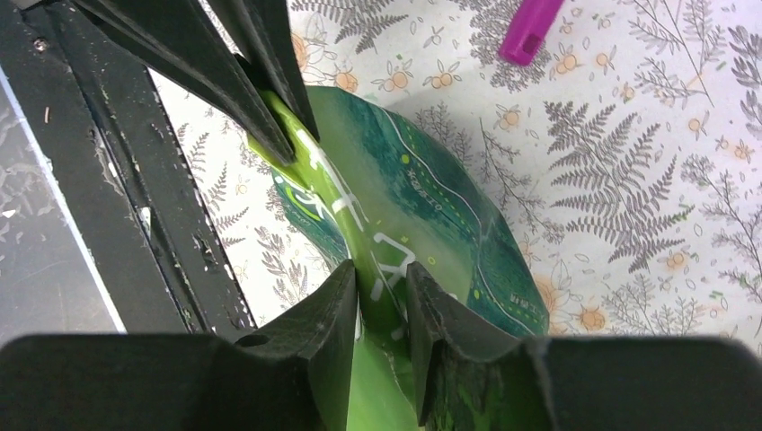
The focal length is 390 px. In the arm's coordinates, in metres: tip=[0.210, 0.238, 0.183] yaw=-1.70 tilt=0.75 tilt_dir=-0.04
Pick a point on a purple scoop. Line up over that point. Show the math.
Purple scoop: pixel (533, 20)
Where the gripper would land: (382, 267)
Error right in the image ~ 0.092 m
Error up in the image ~ 0.142 m
Image right, in the arm's axes = (cos(yaw), sin(yaw)) = (cos(-1.70), sin(-1.70)) = (-0.129, -0.992)
Image up, in the arm's axes = (-sin(yaw), cos(yaw)) = (0.992, -0.129)
Move = error right * image right + error up * image up = 0.092 * (-0.129, -0.992) + 0.142 * (0.992, -0.129) = (0.129, -0.110) m
New position = tip + move = (0.210, 0.238) + (0.129, -0.110) = (0.339, 0.128) m
Length of the move = sqrt(0.129**2 + (-0.110)**2) = 0.170 m
Lined up to begin with (within 0.02 m)? 0.170 >= 0.02, so no
